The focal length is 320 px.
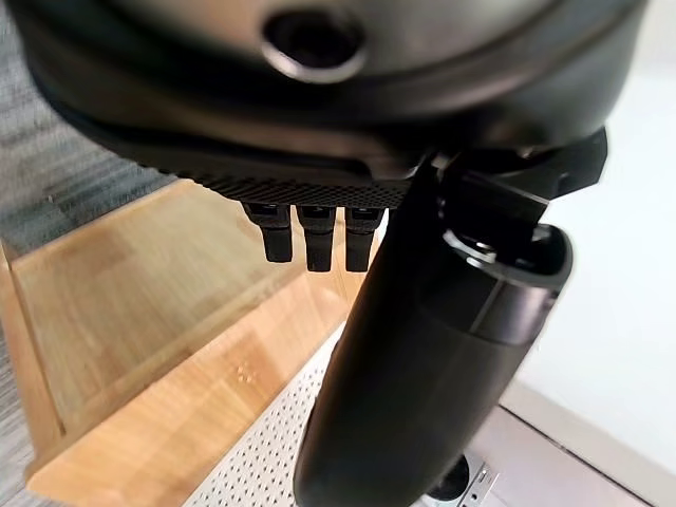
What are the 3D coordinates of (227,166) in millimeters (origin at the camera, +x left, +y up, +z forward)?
(24, 20, 63)

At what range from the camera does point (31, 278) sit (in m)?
0.420

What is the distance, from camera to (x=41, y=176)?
49.0 cm

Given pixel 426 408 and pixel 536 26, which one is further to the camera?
pixel 426 408

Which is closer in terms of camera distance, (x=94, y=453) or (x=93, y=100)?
(x=93, y=100)

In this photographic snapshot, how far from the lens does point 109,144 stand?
0.193 ft

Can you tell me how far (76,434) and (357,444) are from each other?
303 mm

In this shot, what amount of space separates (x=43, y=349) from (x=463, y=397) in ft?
1.462

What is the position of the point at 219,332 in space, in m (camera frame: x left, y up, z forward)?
(0.128, -0.063, 0.305)

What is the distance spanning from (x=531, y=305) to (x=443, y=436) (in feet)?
0.114

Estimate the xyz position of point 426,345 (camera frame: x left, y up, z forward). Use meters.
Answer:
(-0.014, -0.015, 0.060)

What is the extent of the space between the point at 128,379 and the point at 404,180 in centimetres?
33.0

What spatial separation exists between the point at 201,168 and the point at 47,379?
15.07 inches

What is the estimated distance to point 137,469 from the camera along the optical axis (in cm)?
30.2

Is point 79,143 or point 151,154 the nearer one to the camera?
point 151,154

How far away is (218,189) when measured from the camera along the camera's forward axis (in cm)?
8.7

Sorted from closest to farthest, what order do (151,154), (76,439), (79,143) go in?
(151,154)
(76,439)
(79,143)

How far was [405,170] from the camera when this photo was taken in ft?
0.206

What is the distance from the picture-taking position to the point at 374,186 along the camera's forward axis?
0.083 m

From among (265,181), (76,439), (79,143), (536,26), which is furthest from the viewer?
(79,143)

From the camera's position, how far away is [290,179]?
0.070 metres

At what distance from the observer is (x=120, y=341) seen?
1.054 ft

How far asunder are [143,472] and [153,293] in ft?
0.585
